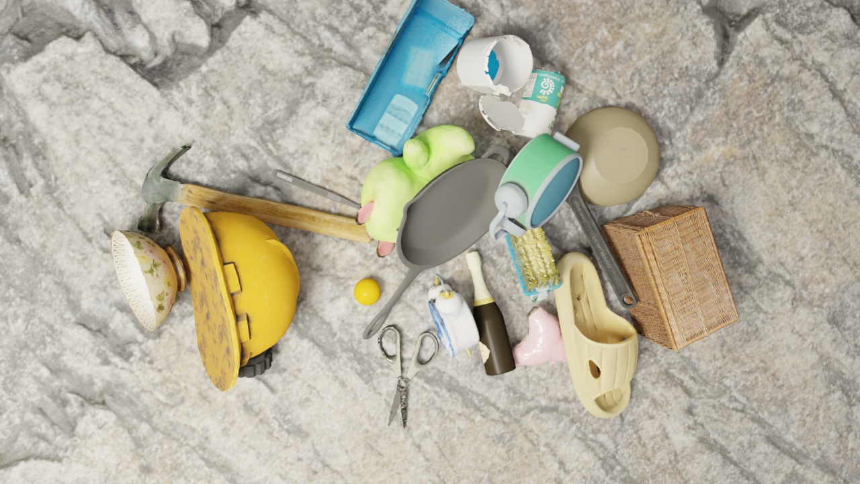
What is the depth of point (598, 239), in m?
0.900
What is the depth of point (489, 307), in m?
0.900
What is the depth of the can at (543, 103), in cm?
89.7
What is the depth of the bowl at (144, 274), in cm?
86.1
